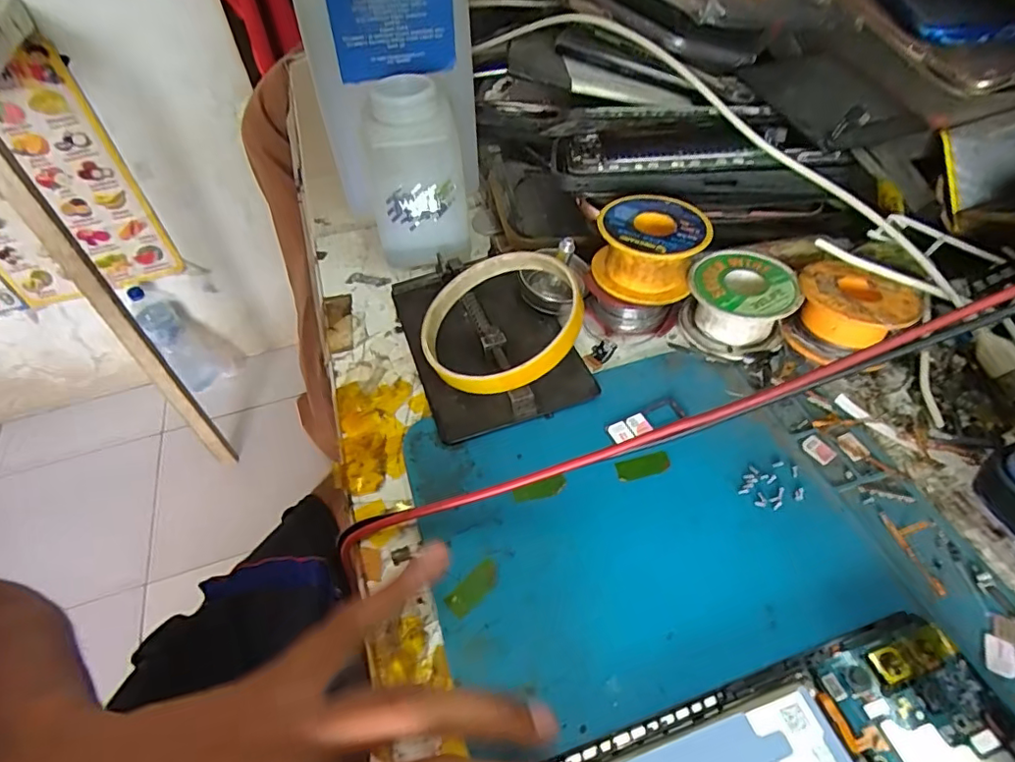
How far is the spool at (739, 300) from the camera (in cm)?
28.4
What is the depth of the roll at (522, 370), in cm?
27.6
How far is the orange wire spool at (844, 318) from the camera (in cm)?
27.2
